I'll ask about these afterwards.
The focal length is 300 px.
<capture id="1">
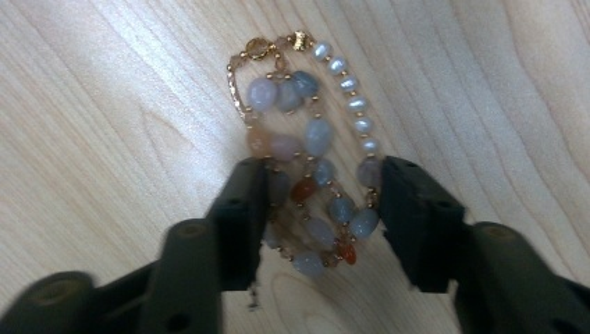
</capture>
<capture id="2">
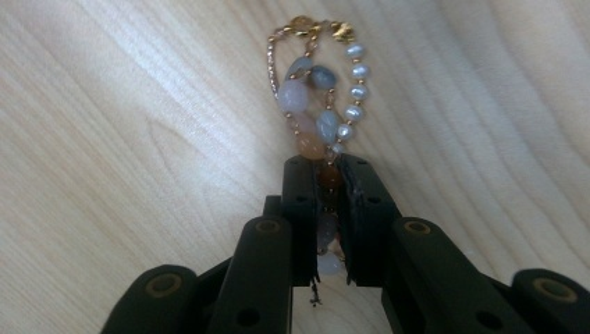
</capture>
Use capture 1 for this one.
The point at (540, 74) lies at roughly 10.0 centimeters from the camera.
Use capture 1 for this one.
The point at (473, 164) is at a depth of 10.7 centimeters.
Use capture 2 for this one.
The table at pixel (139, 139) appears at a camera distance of 11.2 centimeters.
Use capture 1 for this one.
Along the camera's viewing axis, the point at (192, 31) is 9.8 centimeters out.
